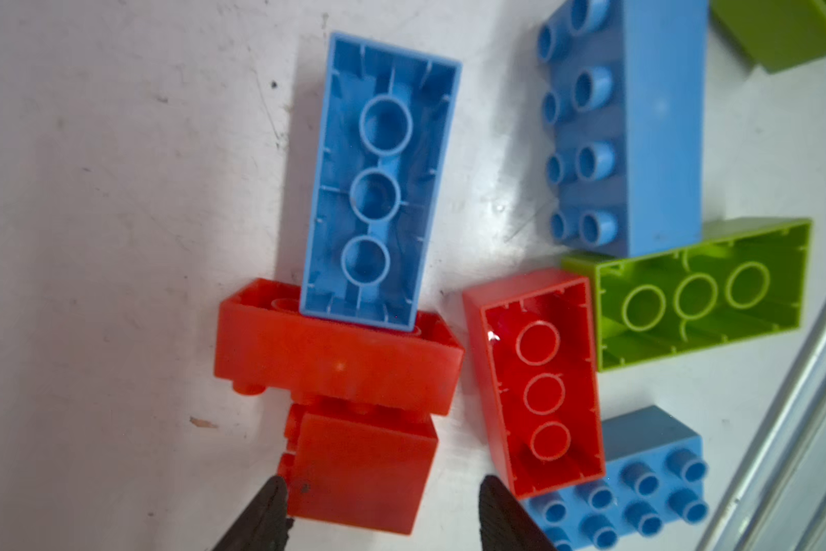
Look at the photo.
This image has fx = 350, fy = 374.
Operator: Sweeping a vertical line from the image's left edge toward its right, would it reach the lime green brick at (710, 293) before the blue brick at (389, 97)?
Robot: no
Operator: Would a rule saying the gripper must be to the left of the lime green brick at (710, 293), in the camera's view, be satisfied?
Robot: yes
